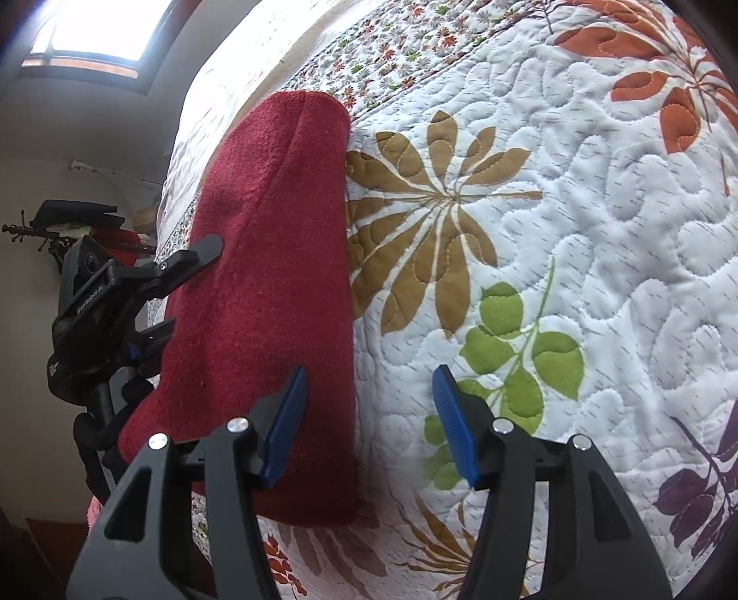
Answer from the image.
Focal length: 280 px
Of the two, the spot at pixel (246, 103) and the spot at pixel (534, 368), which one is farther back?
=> The spot at pixel (246, 103)
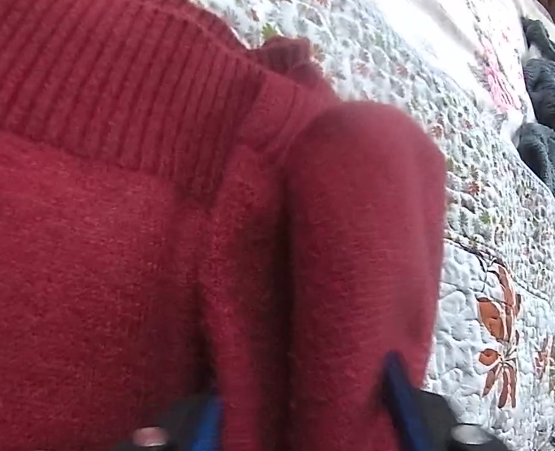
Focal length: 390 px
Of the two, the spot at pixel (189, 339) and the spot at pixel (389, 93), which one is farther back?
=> The spot at pixel (389, 93)
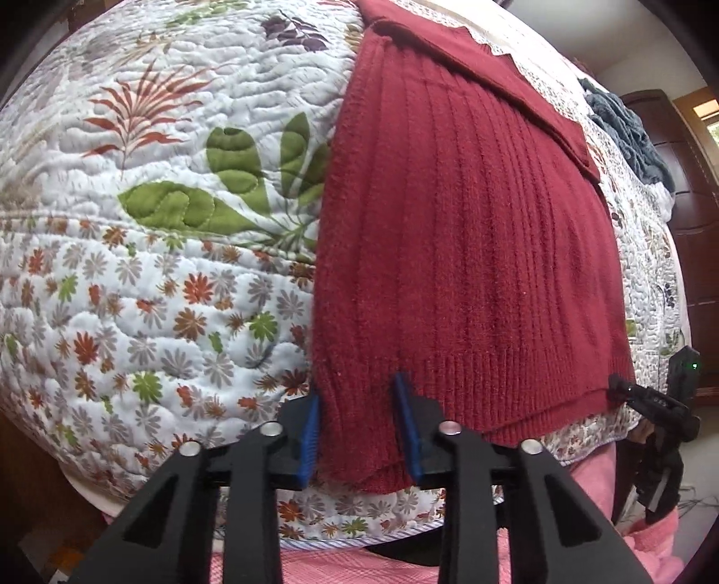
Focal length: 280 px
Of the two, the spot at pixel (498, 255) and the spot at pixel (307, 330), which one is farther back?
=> The spot at pixel (498, 255)
